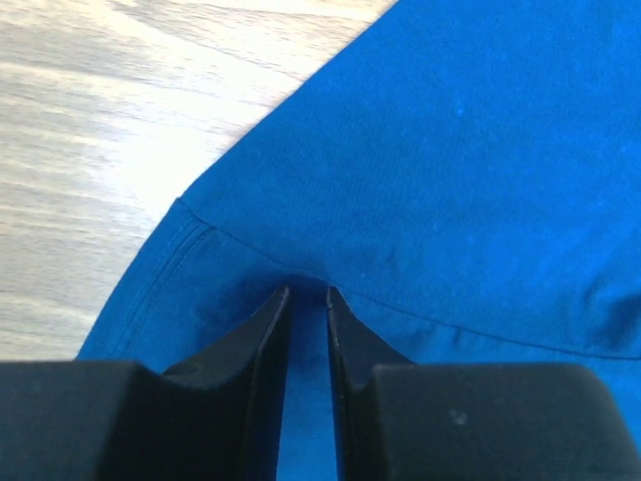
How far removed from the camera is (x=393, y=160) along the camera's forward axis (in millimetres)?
144

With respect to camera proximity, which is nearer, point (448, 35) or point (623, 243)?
point (448, 35)

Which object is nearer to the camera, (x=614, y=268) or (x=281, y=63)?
(x=281, y=63)

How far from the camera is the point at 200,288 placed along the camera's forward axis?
147mm

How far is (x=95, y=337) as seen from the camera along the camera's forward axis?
5.68 inches

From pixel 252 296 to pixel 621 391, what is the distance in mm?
169

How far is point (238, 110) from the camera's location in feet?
0.451

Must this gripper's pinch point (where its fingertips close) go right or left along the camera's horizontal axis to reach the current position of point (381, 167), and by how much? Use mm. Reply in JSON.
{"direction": "right", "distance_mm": 28}

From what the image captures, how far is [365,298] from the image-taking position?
154 mm

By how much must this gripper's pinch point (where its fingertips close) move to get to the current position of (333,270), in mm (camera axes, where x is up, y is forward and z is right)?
(9, 1, 10)

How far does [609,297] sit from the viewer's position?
6.52 inches

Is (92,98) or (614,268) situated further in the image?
(614,268)

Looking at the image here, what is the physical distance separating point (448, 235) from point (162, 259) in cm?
10.8

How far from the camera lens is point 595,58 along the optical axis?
0.477ft

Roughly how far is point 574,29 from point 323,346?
0.499 feet

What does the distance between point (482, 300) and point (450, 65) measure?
0.091 meters

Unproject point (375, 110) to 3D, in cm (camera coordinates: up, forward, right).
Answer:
(4.8, 14.0, 1.9)

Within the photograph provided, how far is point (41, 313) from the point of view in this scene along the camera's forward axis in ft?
0.466

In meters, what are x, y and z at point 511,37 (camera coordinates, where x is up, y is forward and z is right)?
(0.075, 0.140, 0.068)

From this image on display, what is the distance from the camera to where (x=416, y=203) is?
148 mm

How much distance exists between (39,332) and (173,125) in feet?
0.298

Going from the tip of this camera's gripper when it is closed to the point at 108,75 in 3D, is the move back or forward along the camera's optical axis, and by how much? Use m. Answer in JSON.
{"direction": "back", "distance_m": 0.018}

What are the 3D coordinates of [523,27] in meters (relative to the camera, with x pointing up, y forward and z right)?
(0.079, 0.140, 0.072)

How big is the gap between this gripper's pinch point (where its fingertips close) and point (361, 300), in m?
0.022

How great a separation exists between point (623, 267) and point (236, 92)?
0.170m
